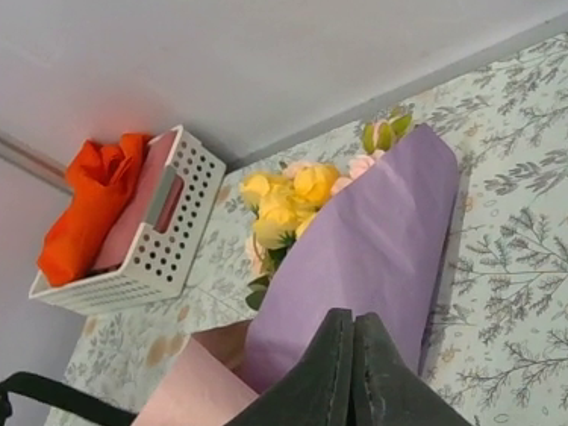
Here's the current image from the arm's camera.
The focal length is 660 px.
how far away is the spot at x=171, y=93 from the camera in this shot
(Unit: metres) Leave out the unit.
0.808
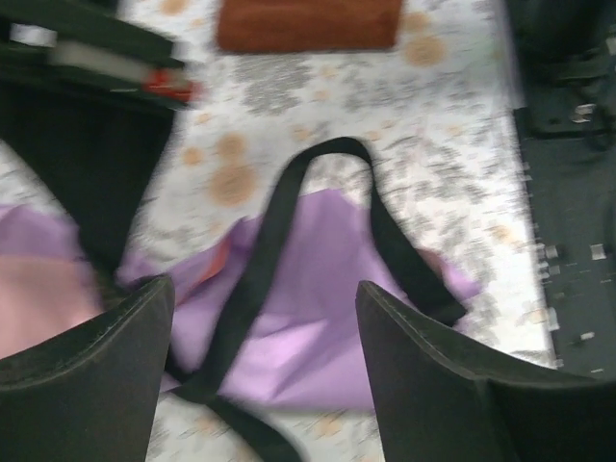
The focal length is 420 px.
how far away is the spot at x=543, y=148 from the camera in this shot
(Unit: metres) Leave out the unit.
0.338
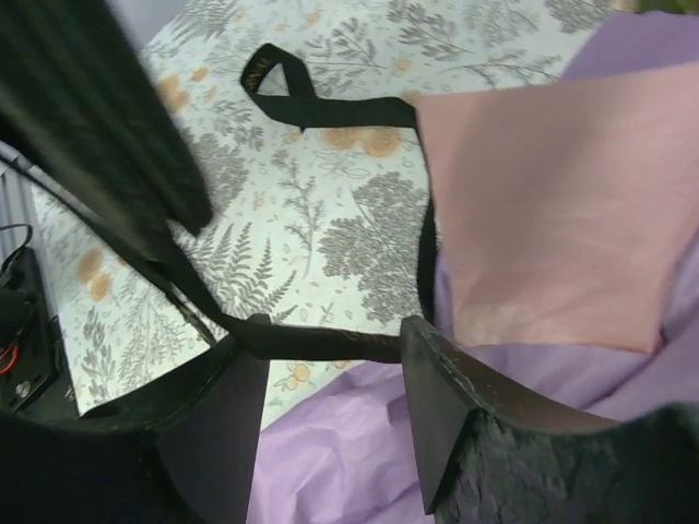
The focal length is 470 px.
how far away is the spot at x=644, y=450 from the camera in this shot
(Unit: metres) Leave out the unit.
0.037
